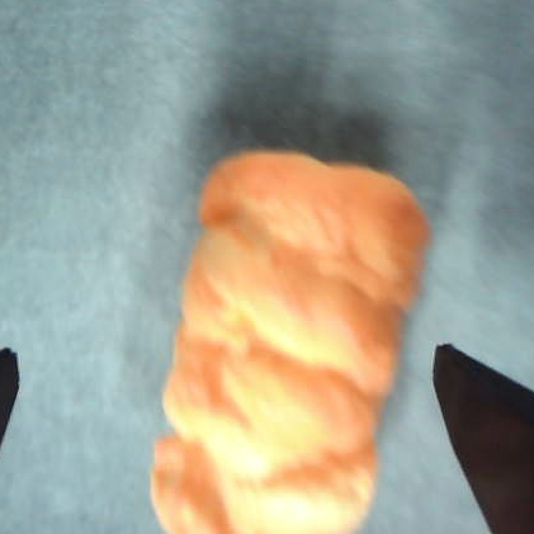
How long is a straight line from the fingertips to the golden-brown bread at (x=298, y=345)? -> 0.016 m
